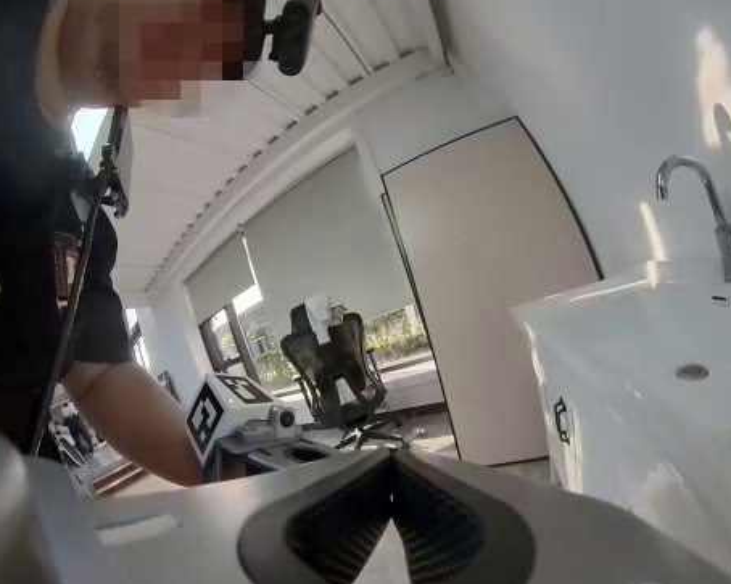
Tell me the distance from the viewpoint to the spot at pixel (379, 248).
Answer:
Roughly 228.6 cm
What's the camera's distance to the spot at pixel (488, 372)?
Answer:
Roughly 107.9 cm
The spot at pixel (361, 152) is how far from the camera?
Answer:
Roughly 206.4 cm
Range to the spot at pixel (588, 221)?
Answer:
Roughly 85.2 cm
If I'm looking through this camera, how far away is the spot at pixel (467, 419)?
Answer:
Roughly 108.7 cm
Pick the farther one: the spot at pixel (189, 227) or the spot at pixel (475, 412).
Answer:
The spot at pixel (189, 227)
